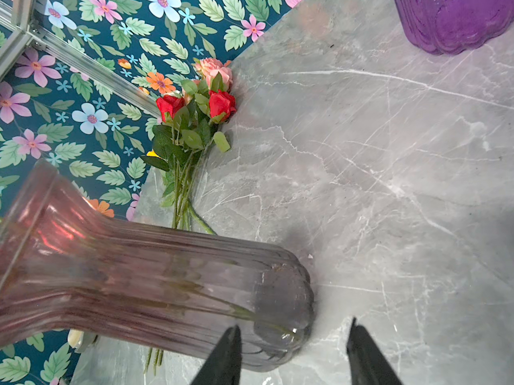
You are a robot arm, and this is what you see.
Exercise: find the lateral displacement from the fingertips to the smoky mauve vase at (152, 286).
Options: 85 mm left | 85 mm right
85 mm left
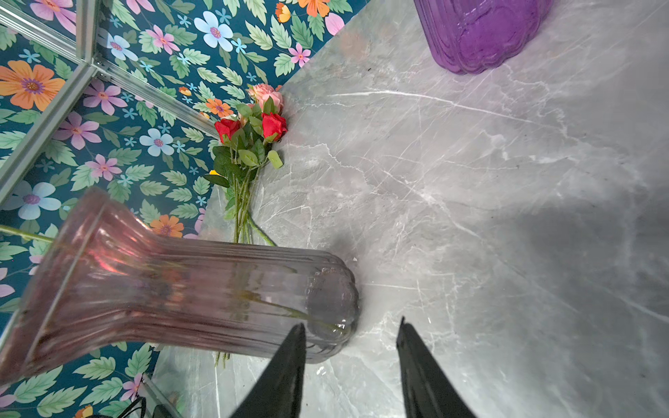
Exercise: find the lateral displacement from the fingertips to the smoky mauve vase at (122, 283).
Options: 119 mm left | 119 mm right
119 mm left
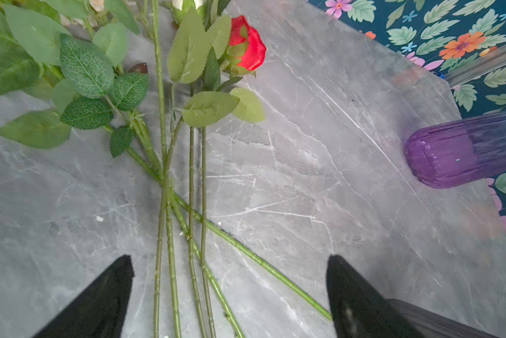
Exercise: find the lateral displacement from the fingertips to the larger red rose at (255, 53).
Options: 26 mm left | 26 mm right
26 mm right
